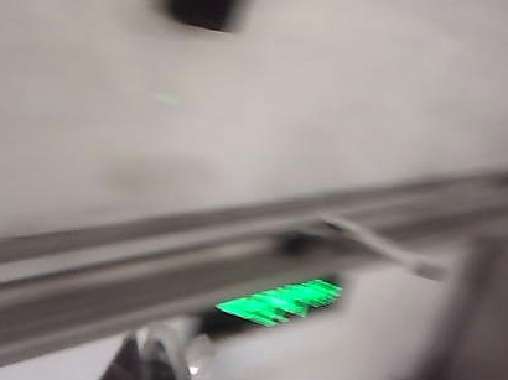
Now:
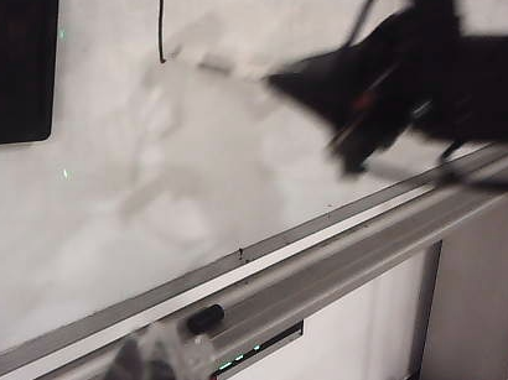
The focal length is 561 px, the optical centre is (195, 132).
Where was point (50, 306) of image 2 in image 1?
[175, 188]
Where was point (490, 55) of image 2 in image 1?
moved
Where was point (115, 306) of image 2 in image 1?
[224, 206]
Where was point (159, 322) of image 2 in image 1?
[255, 232]
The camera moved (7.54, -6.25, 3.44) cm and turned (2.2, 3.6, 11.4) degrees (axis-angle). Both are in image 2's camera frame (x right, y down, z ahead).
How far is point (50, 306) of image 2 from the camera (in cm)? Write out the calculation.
In image 1: (175, 188)
Lens distortion: small
Without the rotation = (175, 188) rotated by (-2.2, -3.6, -11.4) degrees = (153, 216)
Shift in x = 153 − 50 = 103 px
Pixels from centre = 153 − 195 = -42 px
Depth = (focal length × move right − pixels from centre × move ahead) ÷ shift = (561 × 7.54 − (-42) × 3.44) ÷ 103 = (4229.94 − (-144.48)) ÷ 103 = 4374.42 ÷ 103 = 42.5 cm
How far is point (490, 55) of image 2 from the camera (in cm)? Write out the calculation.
In image 1: it moved, so can't triangulate
Depth by eye ≈ 26.5 cm
